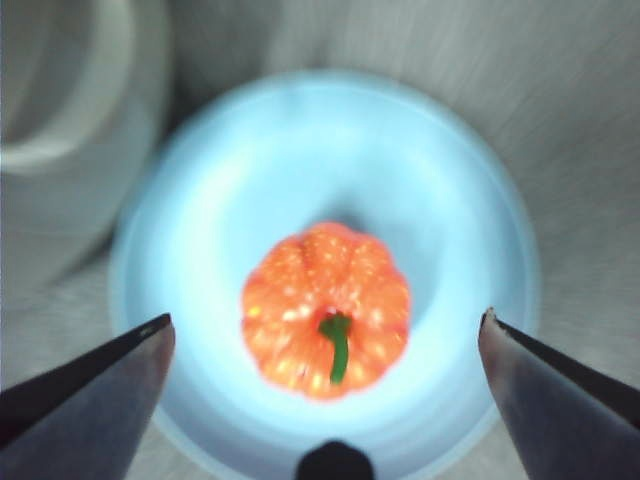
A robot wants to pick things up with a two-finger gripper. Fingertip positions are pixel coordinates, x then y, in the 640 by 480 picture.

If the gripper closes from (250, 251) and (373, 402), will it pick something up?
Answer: Yes

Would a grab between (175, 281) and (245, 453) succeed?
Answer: No

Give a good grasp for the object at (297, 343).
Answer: [[232, 273], [422, 350]]

